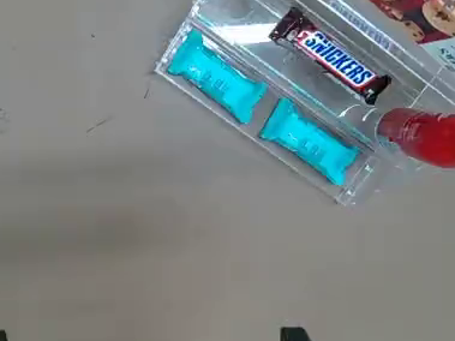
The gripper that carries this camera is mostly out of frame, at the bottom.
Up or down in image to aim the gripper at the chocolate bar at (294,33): up
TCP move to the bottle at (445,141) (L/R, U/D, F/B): right by 25 cm / up by 5 cm / forward by 27 cm
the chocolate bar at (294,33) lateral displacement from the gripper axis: right by 14 cm
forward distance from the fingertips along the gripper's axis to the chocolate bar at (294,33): 37 cm
